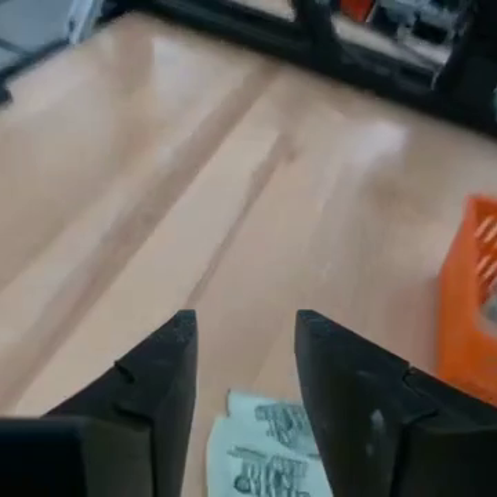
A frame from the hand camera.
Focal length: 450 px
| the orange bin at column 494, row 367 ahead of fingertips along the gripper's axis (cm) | 8.1 |
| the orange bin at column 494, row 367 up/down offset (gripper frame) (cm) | 6.9 down |
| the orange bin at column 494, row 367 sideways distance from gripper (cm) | 12.7 to the right |
